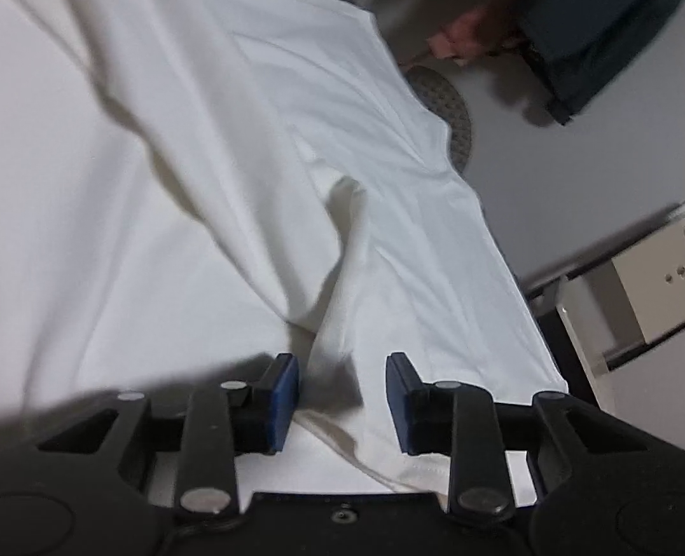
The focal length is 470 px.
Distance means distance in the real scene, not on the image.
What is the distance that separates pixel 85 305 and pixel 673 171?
1.634 m

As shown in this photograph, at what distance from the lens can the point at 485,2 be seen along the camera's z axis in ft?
3.570

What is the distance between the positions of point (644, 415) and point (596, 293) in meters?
0.513

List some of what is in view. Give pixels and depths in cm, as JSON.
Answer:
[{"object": "chair", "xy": [654, 302], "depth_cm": 128.4}, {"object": "shirt", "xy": [145, 118], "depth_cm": 14.6}]

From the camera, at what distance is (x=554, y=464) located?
0.229ft

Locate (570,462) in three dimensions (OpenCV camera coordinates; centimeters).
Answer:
(3.5, 2.9, 6.3)

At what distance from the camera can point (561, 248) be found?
148.2cm

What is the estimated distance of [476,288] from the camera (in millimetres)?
331

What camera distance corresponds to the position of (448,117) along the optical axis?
5.044 ft

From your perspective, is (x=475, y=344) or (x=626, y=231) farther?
(x=626, y=231)

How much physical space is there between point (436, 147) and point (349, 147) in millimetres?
178

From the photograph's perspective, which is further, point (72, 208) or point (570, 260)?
point (570, 260)

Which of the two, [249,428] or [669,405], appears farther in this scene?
[669,405]

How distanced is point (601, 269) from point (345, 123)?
4.539ft

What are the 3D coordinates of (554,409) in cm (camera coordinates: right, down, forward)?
(4.1, 2.6, 8.3)

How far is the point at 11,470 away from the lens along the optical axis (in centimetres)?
5.5

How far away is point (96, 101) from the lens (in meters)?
0.134

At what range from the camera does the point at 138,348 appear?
0.118 meters
